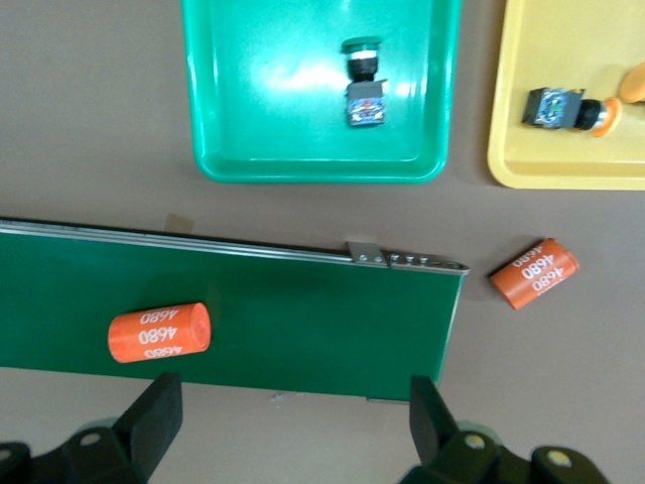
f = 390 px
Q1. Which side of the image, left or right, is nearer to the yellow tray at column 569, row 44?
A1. right

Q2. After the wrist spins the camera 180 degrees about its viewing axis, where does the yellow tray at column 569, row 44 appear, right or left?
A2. left

